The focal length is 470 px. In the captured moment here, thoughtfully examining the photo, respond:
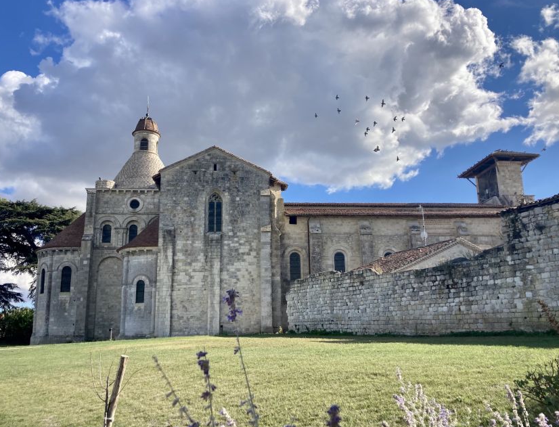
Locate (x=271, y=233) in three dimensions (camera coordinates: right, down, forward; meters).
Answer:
(-0.54, 1.26, 29.95)

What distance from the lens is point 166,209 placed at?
97.6 feet

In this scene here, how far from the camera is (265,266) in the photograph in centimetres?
2917

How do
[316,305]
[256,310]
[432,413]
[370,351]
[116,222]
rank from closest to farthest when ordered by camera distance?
[432,413] < [370,351] < [316,305] < [256,310] < [116,222]

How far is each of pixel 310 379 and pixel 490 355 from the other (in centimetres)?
398

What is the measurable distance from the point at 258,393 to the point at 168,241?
835 inches

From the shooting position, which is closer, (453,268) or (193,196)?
(453,268)

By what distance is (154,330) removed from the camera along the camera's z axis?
27.9 m

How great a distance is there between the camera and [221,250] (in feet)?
96.7

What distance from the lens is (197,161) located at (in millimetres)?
30776

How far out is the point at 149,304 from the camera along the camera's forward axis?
28.6 meters

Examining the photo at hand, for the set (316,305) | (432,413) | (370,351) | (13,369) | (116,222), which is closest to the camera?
(432,413)

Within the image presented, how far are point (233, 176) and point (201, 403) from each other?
2276 centimetres

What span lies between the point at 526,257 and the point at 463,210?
2293 centimetres

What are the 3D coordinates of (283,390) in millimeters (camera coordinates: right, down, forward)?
(84, 3420, 9060)

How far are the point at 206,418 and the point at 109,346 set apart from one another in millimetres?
14318

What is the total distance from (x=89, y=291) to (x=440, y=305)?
24683 millimetres

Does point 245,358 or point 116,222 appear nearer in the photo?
point 245,358

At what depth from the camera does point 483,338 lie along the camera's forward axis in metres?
14.1

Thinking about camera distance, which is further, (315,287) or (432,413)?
(315,287)

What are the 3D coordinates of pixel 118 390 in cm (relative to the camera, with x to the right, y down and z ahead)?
(-190, 210, 553)

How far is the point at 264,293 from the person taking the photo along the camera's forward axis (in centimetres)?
2874

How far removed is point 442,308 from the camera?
17.0 meters
